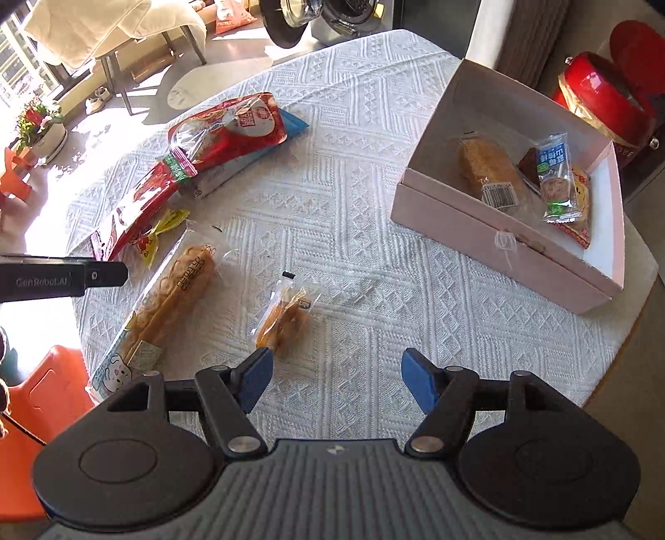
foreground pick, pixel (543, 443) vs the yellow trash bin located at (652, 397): Not in frame
pixel (415, 133) to pixel (154, 63) dist: 75.7 inches
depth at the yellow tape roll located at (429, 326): No yellow tape roll in view
wrapped golden bread roll in frame: Yes
pixel (565, 235) / the white textured cloth located at (353, 175) distance: 8.8 inches
